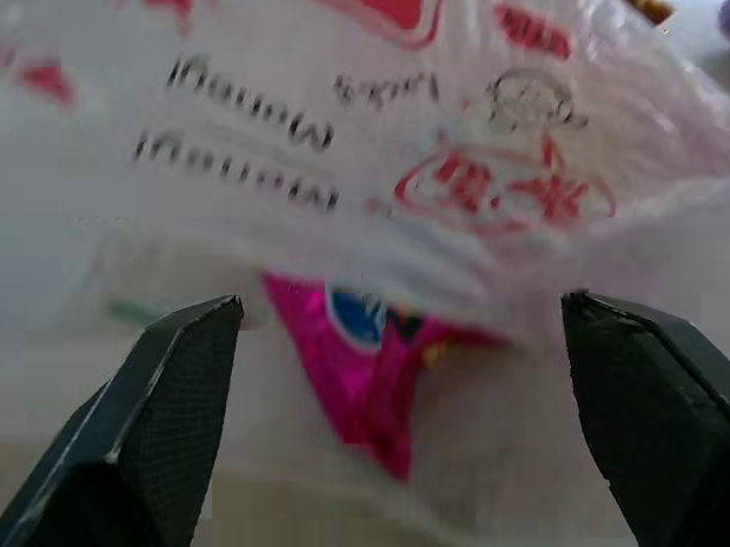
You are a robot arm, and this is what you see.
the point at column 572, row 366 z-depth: 101 mm
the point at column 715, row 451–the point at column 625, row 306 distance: 32 mm
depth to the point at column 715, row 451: 59 mm
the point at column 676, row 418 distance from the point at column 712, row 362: 10 mm
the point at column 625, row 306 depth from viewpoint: 86 mm
